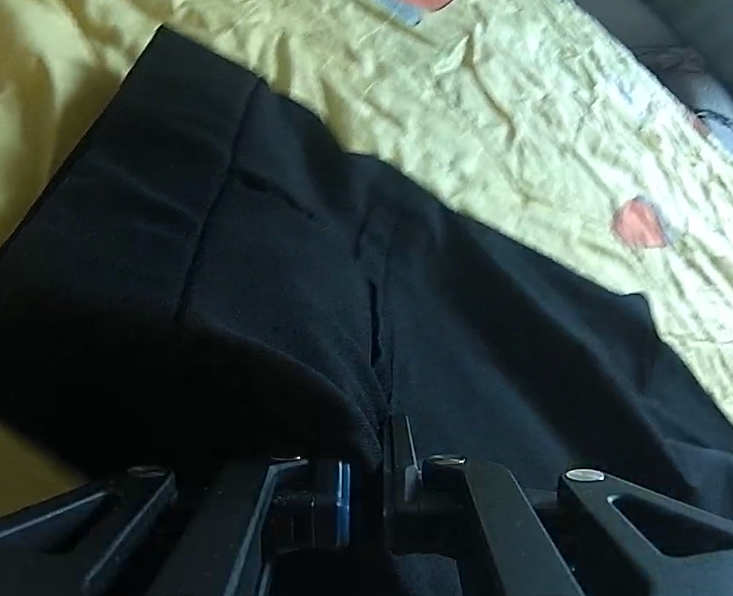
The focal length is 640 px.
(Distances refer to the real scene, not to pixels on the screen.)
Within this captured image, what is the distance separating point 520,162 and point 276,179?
0.710ft

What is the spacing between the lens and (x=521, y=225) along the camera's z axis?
0.34 meters

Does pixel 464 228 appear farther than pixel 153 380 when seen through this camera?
Yes

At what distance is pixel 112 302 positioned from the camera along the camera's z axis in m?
0.14

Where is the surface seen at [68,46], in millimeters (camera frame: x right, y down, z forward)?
(-111, -93, 204)

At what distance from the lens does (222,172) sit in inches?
7.70

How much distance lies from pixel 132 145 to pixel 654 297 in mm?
347

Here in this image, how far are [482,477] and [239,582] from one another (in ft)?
0.14

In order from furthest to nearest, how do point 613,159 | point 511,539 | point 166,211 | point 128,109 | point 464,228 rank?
point 613,159 → point 464,228 → point 128,109 → point 166,211 → point 511,539

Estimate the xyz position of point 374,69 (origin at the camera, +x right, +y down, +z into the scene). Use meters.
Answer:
(0.004, -0.124, 0.332)

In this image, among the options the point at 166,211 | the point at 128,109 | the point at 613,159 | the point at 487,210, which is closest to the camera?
the point at 166,211

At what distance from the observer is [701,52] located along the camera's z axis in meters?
1.32

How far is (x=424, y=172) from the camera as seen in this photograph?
0.30 meters

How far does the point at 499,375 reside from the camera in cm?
23.3

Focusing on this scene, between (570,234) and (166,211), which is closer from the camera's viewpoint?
(166,211)

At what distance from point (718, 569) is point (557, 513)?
0.03 m

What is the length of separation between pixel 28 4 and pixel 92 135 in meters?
0.07

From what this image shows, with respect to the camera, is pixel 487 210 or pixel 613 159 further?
pixel 613 159

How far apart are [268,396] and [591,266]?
28.1cm

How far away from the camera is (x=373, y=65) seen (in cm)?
33.3

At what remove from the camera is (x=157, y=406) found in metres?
0.14

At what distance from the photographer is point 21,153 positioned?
0.587ft

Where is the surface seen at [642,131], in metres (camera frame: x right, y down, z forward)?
(0.273, -0.163, 0.573)
